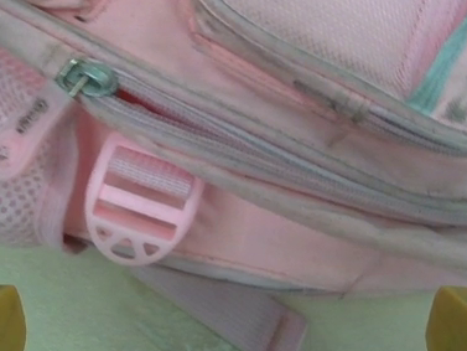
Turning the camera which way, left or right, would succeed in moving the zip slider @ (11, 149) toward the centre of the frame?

left

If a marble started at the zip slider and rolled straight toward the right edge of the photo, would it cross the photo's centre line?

yes

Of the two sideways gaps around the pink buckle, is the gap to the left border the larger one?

no

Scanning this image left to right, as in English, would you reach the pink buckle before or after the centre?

before

